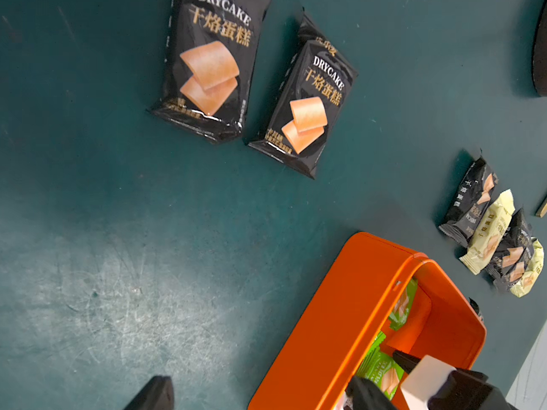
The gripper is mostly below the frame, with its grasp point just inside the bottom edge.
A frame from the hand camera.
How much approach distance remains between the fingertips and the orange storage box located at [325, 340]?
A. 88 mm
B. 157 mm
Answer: A
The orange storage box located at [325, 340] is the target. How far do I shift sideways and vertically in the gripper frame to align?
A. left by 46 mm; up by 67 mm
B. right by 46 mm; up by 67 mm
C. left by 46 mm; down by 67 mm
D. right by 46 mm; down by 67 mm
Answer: D
